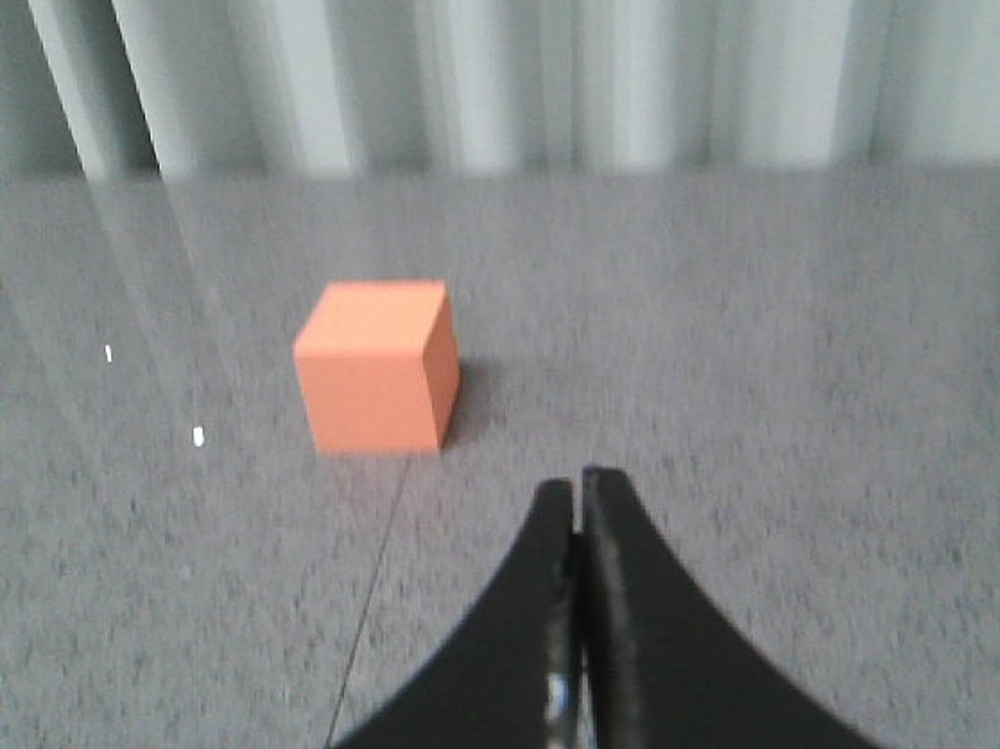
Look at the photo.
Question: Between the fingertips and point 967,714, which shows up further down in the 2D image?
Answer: point 967,714

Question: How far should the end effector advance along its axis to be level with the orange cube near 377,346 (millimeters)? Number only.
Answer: 272

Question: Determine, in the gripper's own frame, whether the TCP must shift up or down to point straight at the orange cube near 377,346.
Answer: down

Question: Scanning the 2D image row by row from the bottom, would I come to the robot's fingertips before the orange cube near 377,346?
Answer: yes

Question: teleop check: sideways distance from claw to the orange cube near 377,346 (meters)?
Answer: 0.092 left

